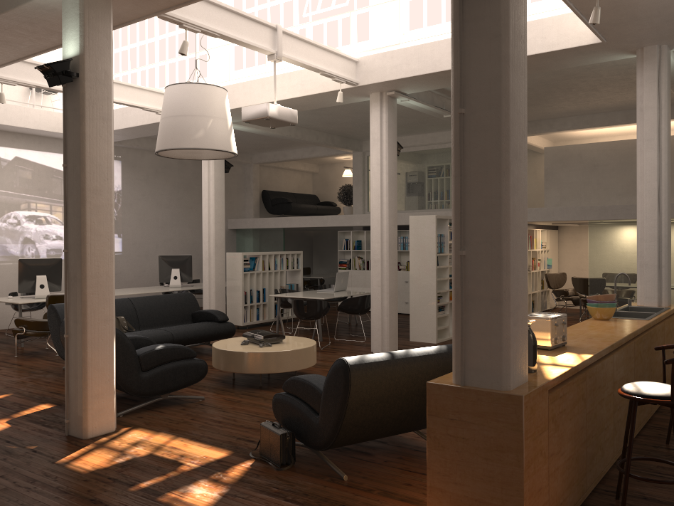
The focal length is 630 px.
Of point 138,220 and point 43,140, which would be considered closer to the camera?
point 43,140

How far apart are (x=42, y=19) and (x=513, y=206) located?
681 cm

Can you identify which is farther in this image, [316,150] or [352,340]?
[316,150]

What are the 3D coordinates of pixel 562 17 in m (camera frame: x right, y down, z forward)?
(3.34, -3.48, 9.30)

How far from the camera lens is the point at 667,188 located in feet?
30.4

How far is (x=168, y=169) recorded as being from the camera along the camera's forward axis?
20.1 metres

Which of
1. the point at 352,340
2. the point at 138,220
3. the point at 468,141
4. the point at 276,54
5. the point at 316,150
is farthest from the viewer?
the point at 316,150

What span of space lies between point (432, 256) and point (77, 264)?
802 cm

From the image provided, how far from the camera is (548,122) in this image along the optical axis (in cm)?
1648

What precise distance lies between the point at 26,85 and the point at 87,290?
20.6 feet

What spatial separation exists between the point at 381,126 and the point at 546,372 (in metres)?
8.09

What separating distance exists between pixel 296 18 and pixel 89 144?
8.11 m

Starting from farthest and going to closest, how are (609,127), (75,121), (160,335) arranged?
(609,127) → (160,335) → (75,121)

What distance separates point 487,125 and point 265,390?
612 cm

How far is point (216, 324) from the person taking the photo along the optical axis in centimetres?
1212

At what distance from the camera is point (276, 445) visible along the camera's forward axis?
238 inches

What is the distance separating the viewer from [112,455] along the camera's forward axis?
20.9 ft

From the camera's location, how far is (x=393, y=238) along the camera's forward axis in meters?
12.2

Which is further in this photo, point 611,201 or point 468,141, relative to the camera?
point 611,201

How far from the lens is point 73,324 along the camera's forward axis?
275 inches

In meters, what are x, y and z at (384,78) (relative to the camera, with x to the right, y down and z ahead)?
(0.84, -3.08, 11.12)

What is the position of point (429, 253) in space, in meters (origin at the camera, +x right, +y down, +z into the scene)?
(1.96, 0.01, 13.33)

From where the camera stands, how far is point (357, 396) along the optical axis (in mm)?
5490
